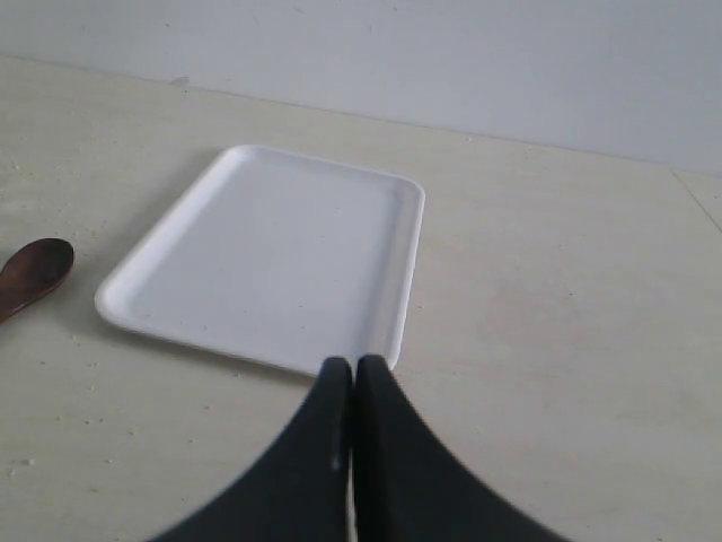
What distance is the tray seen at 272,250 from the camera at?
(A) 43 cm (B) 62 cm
(A)
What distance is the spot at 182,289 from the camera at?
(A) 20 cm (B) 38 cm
(B)
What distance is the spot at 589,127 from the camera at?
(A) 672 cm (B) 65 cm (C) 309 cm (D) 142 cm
(B)
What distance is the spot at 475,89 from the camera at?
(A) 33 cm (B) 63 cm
(B)
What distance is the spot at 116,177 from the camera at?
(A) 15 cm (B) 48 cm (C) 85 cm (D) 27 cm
(B)
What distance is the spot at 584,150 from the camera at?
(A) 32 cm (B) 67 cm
(B)
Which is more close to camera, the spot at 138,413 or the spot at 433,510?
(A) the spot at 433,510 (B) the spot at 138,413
(A)
